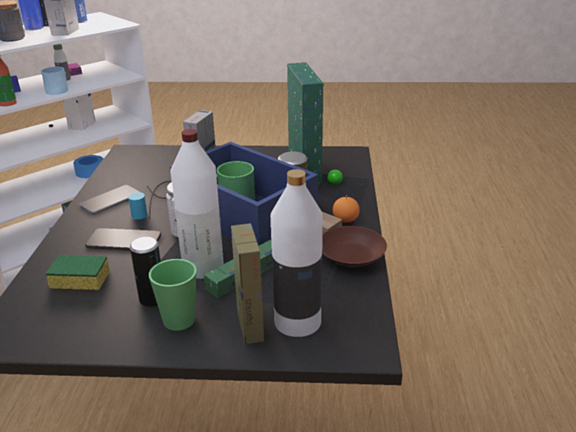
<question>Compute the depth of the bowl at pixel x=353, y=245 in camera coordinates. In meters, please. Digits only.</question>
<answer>1.37</answer>
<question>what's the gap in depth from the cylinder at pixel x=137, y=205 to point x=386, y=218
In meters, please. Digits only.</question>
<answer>1.34</answer>
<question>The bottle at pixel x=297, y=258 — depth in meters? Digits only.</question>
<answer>1.03</answer>
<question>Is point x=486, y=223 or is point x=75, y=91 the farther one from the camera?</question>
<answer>point x=486, y=223</answer>
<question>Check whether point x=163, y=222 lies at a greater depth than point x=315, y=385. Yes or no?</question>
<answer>no</answer>
